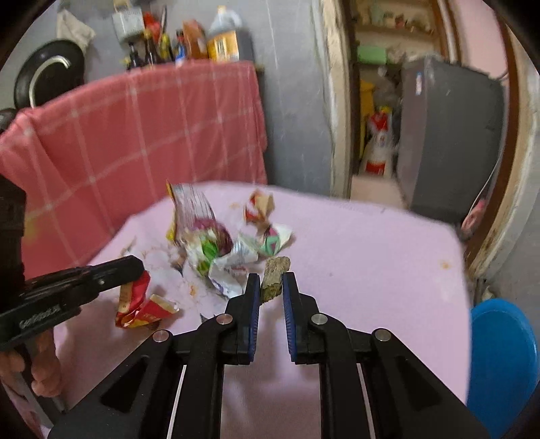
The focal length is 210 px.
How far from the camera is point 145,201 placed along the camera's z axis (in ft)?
1.067

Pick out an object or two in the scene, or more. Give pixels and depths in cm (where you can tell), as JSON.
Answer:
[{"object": "grey fridge", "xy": [449, 135]}, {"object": "blue round bin", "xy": [503, 365]}, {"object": "red checked cloth", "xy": [135, 135], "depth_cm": 26.1}]

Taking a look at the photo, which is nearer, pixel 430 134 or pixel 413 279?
pixel 413 279

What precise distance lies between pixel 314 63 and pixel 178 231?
583 millimetres

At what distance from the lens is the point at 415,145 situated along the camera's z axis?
0.800 metres

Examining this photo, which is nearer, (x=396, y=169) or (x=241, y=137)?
(x=241, y=137)

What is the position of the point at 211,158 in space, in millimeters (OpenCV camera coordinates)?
(-126, -149, 439)

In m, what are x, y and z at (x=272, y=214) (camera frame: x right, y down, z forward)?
(0.006, -0.014, 0.261)

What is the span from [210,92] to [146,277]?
396mm

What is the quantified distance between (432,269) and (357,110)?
1.325 metres

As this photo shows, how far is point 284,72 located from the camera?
1.647 feet

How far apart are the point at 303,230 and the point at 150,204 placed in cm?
28.2

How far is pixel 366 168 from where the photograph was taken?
1382 millimetres

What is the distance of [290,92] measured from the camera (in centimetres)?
53.9

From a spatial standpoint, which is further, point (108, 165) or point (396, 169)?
point (396, 169)

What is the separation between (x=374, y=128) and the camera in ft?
3.901

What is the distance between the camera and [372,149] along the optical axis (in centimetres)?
128.3

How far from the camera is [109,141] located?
22.4 cm
